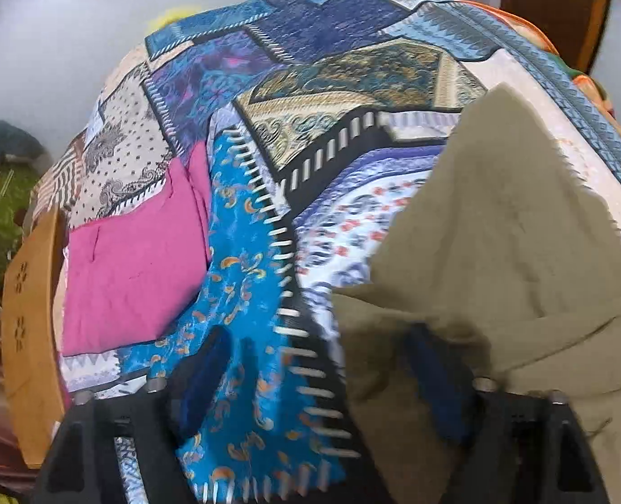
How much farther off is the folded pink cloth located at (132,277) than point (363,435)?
Roughly 0.146 m.
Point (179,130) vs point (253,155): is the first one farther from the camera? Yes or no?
Yes
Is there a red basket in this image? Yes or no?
No
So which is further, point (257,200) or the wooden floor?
The camera can't see the wooden floor from here.
